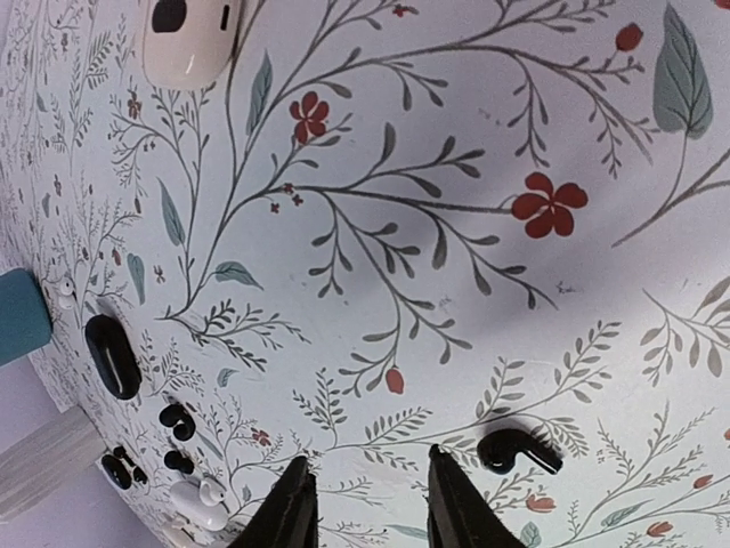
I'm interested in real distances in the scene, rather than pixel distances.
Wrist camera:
<question>The point at (501,343) to the point at (664,323), how far? No need to be exact.</question>
<answer>Best guess: 5 centimetres.</answer>
<question>Of the two, the point at (244,520) and the point at (664,323), which one is farther back?</question>
<answer>The point at (244,520) is further.</answer>
<question>Depth-wise, which is further back, the point at (204,481) or the point at (58,486)?</question>
<answer>The point at (58,486), it's more distant.</answer>
<question>The point at (341,288) from the point at (58,486), distance? No need to be exact.</question>
<answer>Just about 54 centimetres.</answer>
<question>If I drew a straight line from the point at (244,520) to the point at (419,176), how long would it be? No need to be exact.</question>
<answer>Just about 30 centimetres.</answer>
<question>Which of the point at (341,288) and the point at (501,343) is at the front, depth-wise?</question>
<answer>The point at (501,343) is closer.</answer>
